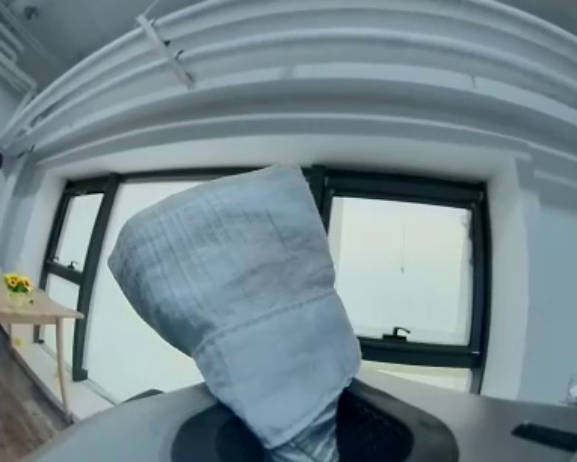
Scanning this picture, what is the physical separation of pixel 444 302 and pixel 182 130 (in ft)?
5.549

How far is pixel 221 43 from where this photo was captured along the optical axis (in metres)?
0.829

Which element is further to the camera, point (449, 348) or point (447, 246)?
point (447, 246)

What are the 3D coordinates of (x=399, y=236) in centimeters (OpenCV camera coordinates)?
(56.4, 2.2, 108.7)

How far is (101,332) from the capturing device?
1.358 meters

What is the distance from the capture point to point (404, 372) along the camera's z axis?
0.887 meters

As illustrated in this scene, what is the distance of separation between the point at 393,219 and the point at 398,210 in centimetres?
5.7

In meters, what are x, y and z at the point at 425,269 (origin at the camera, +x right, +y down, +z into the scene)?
(0.677, 0.185, 1.012)

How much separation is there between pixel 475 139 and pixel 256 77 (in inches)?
40.94

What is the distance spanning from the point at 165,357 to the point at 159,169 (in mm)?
1294

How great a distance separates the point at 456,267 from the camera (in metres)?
0.974

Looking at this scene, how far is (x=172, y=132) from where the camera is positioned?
4.064 ft

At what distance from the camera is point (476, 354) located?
78.5cm

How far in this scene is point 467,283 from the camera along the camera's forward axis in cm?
94.1

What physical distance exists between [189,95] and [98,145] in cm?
98.5

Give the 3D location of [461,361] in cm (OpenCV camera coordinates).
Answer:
(81.5, 60.9, 81.0)

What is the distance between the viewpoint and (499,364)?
64.2 centimetres

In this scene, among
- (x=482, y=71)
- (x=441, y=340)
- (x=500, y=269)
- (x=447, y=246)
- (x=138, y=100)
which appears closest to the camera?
(x=482, y=71)

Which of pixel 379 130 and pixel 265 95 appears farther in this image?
pixel 265 95

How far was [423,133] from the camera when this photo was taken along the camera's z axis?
0.870 meters

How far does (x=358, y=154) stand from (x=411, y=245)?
524 millimetres

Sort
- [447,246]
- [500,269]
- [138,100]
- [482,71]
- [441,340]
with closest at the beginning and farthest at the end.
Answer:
[482,71] → [500,269] → [441,340] → [447,246] → [138,100]

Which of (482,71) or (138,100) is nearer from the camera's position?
(482,71)
